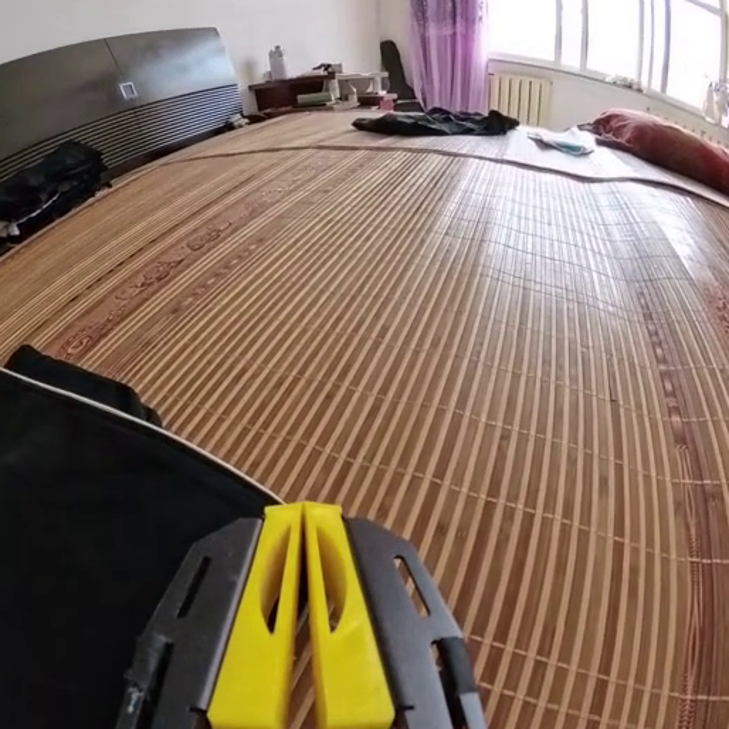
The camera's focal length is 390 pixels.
Operator: How far off is the spot at pixel (397,243) from the spot at pixel (20,238)?
1. 420.6 centimeters
2. 107.9 centimeters
3. 213.0 centimeters
Robot: 2
Operator: How long would a straight line from the spot at pixel (420,480) to the spot at pixel (287,299) be?
1. 13.4 centimeters
2. 28.4 centimeters
Robot: 2
Operator: closer to camera: the spot at pixel (429,179) or the spot at pixel (287,299)?
1. the spot at pixel (429,179)
2. the spot at pixel (287,299)
Robot: 2
Operator: From where this photo was taken, how far away is the spot at pixel (20,238)?
1. 194.7 centimeters
2. 130.5 centimeters
3. 290.4 centimeters
4. 87.5 centimeters
Robot: 4
Operator: Check whether the distance from the camera to the spot at pixel (420,480) exceeds 50 centimeters.
1. Yes
2. No
Robot: 2
